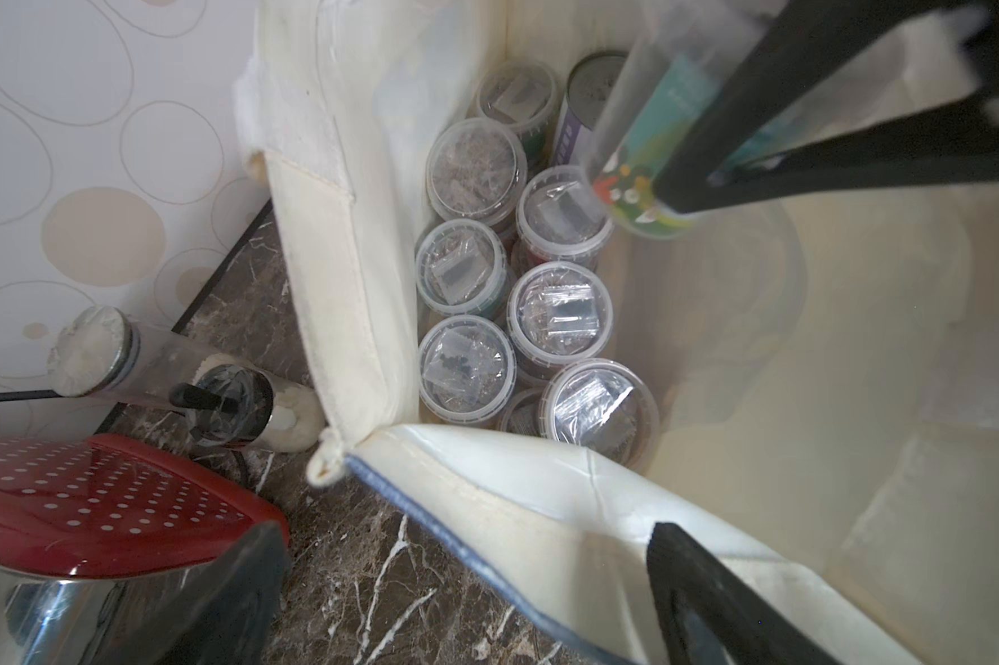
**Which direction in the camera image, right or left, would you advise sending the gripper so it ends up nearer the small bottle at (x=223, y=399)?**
left

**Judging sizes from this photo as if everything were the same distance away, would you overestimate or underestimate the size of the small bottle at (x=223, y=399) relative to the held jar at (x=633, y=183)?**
underestimate

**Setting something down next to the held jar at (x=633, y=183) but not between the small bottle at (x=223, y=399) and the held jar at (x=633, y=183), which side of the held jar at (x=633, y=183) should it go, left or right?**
right

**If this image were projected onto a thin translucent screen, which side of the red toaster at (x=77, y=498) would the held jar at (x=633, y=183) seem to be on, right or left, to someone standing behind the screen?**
left

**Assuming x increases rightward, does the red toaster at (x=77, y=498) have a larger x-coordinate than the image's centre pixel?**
no

